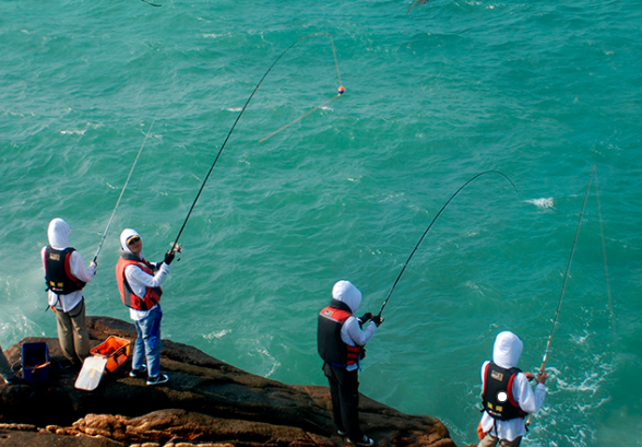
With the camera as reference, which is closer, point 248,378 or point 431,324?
point 248,378

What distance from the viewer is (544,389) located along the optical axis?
706 centimetres

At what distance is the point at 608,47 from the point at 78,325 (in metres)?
26.1

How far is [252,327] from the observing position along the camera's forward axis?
14872mm

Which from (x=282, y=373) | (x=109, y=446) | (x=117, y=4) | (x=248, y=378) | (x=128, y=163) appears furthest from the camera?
(x=117, y=4)

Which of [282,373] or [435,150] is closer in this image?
[282,373]

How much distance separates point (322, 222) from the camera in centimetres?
1804

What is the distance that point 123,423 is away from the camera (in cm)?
710

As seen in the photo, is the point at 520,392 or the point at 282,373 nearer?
the point at 520,392

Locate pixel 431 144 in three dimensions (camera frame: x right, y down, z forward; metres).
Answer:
(3.72, -2.65, 21.08)

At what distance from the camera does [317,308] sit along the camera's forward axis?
1529 centimetres

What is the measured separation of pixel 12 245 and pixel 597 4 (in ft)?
93.4

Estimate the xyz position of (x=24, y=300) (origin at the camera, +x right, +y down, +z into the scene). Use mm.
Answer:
(-7612, 1964, 15262)

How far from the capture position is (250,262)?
55.0ft

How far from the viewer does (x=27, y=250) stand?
1685 cm

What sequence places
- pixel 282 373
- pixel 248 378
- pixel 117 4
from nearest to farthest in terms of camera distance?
pixel 248 378, pixel 282 373, pixel 117 4

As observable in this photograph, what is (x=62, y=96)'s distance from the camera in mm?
24093

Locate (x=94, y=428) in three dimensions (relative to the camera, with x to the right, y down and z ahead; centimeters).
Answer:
(-267, 242, 704)

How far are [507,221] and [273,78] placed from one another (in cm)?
1214

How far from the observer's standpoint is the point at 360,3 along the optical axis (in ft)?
105

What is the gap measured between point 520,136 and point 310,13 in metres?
13.8

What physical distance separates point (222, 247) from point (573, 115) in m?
13.6

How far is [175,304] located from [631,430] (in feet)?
33.9
